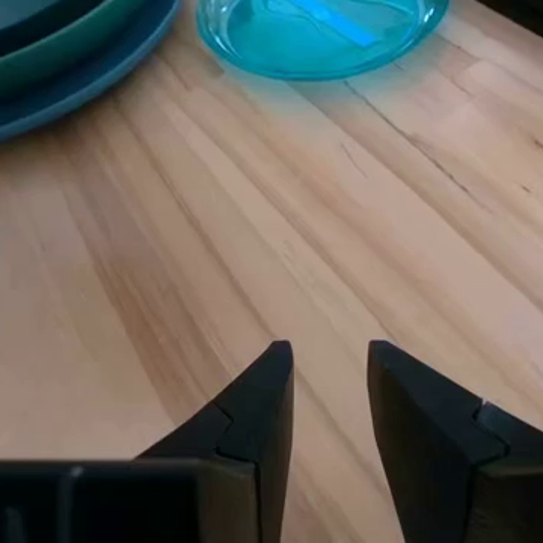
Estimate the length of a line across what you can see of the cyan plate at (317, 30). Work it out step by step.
Physical size ~ 13.4 cm
Opposite edges: (202, 40), (421, 40)
Apparent size = 421 - 202 = 219 px
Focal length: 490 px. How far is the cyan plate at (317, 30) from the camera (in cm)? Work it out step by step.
Depth = focal length * physical size / apparent size = 490 * 13.4 / 219 = 30.0 cm
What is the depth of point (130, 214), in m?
0.245
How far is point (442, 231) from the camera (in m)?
0.220
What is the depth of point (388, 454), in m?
0.095
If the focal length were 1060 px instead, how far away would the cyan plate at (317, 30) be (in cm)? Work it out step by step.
Depth = focal length * physical size / apparent size = 1060 * 13.4 / 219 = 64.9 cm
